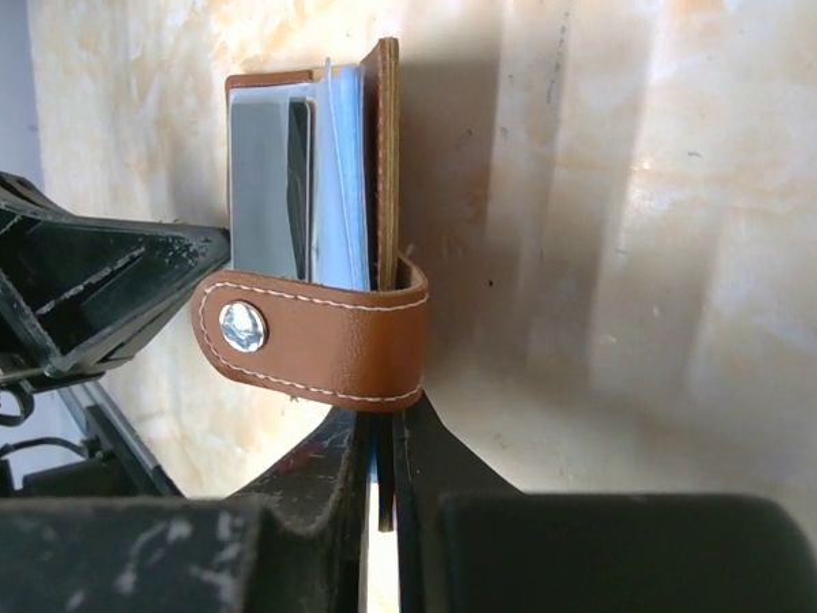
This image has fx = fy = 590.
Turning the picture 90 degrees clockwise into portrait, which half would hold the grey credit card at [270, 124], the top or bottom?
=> top
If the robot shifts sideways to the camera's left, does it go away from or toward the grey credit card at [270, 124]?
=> toward
